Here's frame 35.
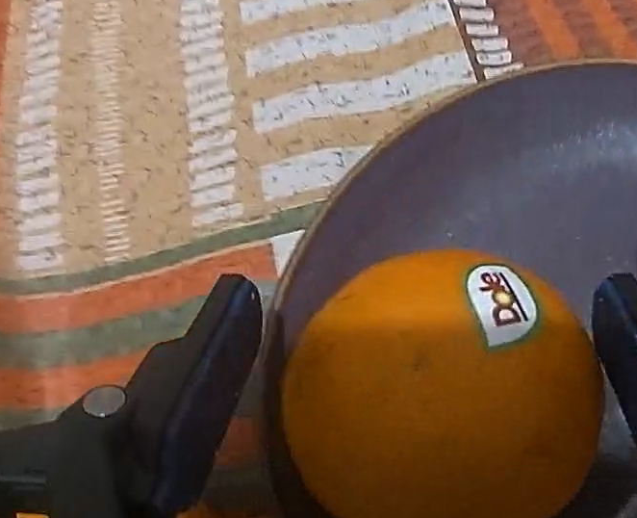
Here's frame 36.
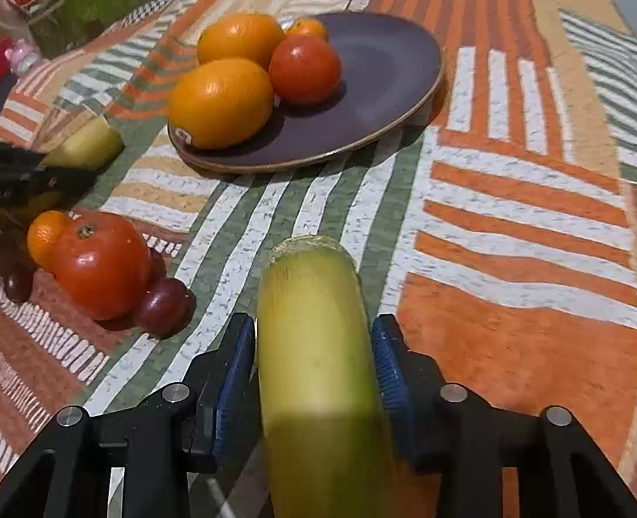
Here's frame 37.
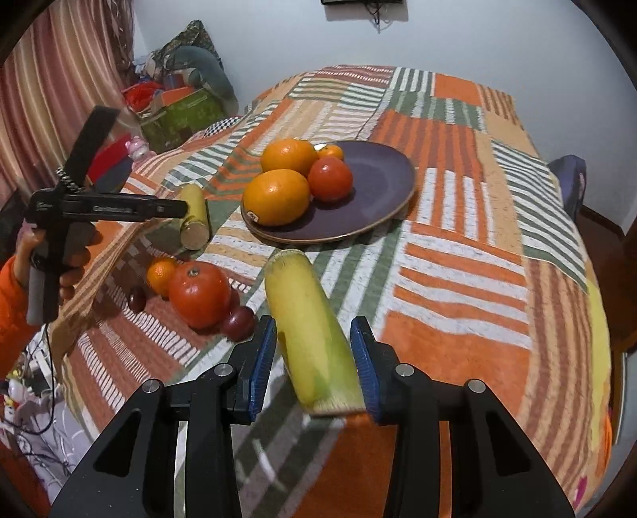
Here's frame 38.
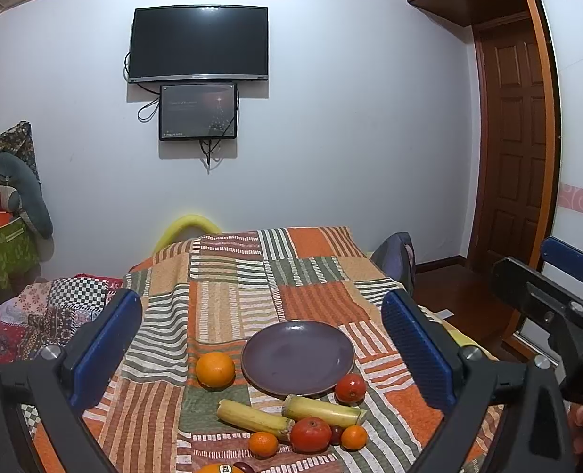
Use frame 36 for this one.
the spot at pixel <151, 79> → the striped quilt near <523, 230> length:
337 millimetres
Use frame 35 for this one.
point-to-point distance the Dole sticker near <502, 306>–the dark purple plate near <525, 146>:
72 millimetres
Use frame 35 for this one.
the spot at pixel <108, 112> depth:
196 millimetres
